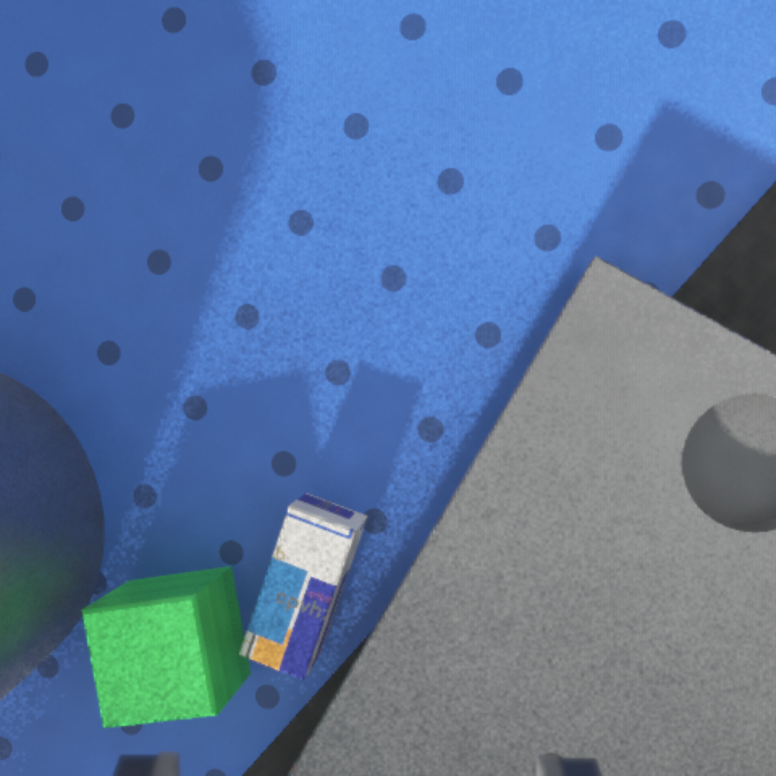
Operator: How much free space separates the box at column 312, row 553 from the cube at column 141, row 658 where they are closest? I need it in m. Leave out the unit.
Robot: 0.005
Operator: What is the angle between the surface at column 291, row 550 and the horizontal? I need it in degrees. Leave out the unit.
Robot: 0
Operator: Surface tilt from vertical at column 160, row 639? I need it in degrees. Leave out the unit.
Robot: 90
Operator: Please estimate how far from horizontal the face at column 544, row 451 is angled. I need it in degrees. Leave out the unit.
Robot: 0
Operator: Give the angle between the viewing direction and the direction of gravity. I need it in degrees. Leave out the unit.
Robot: 9
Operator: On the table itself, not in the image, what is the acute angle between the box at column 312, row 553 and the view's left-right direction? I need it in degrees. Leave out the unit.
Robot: 71
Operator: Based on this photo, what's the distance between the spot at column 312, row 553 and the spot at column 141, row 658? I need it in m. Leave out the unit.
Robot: 0.061
